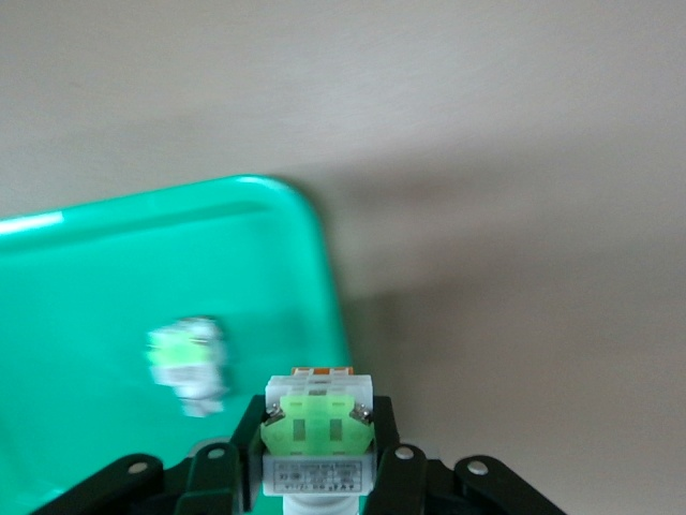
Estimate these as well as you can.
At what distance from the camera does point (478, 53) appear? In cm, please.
It's about 22.3 centimetres away.
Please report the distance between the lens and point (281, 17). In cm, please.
It's about 22.8 centimetres away.
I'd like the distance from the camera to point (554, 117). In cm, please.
It's about 22.9 centimetres away.
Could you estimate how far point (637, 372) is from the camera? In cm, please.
Looks like 26.9 centimetres.
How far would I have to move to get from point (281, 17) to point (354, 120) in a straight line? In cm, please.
The distance is about 6.8 centimetres.
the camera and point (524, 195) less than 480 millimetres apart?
Yep.
